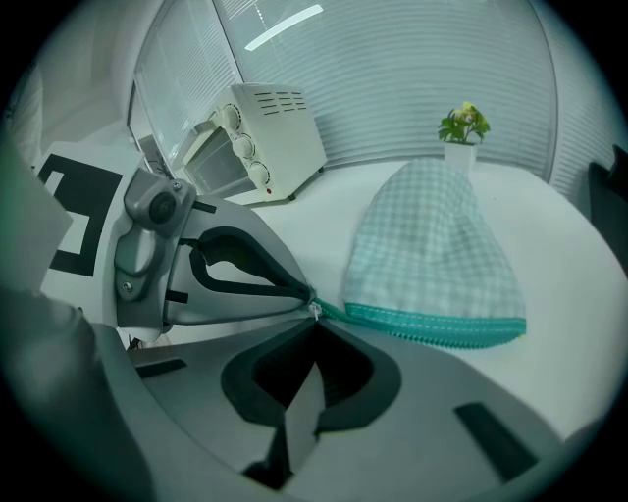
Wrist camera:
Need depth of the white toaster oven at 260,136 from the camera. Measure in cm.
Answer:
22.5 centimeters
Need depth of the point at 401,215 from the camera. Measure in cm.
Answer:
13.8 centimeters
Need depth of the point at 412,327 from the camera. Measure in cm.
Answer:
7.3 centimeters
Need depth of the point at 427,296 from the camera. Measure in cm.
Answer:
7.9 centimeters
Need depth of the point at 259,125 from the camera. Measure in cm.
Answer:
21.6 centimeters
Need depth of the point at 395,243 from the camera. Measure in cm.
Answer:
13.1 centimeters
